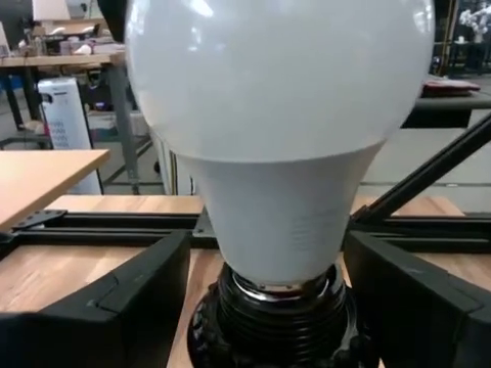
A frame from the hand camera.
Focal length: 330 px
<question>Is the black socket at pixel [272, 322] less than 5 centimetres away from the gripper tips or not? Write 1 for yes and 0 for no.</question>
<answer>1</answer>
